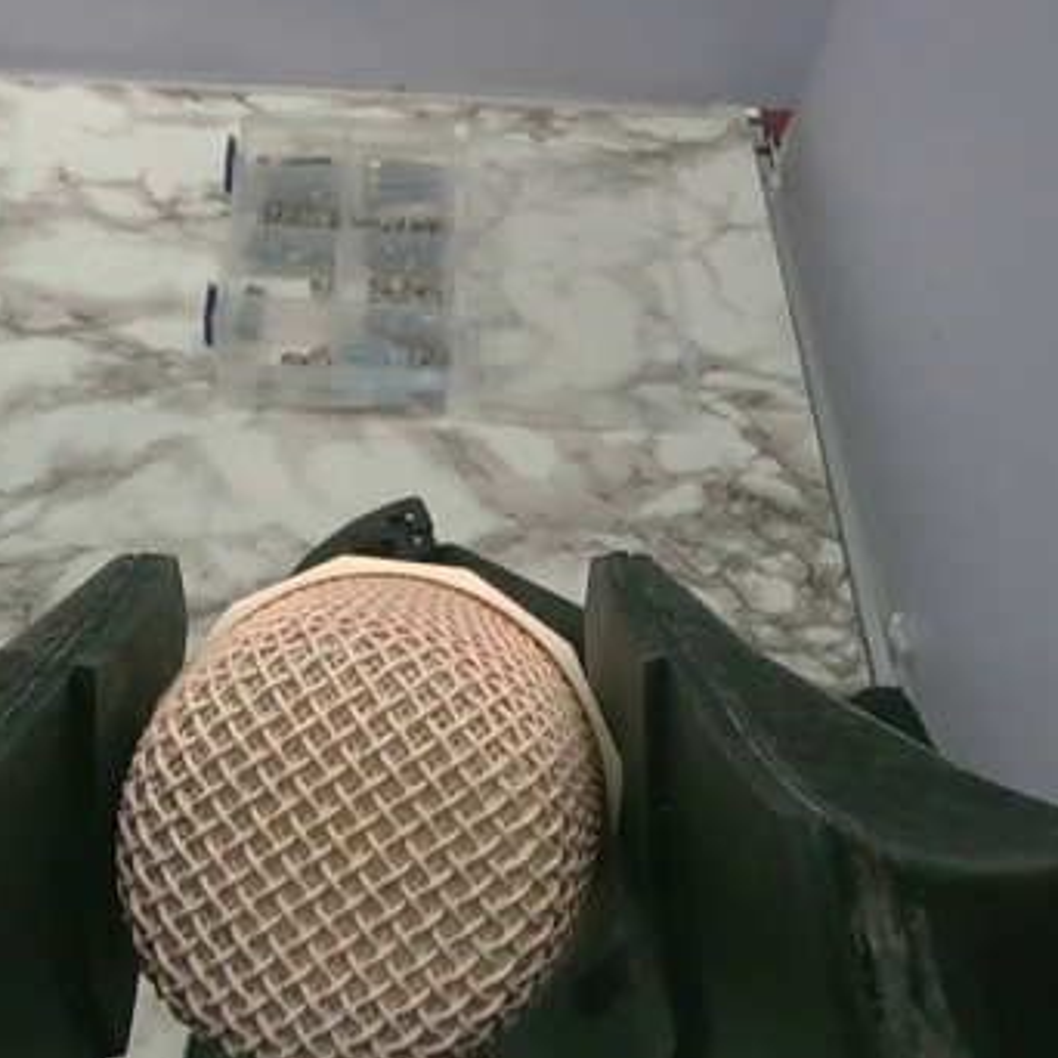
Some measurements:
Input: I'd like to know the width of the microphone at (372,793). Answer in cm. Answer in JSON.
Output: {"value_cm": 4.2}
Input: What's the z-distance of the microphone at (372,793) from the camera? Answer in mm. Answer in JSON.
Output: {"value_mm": 104}
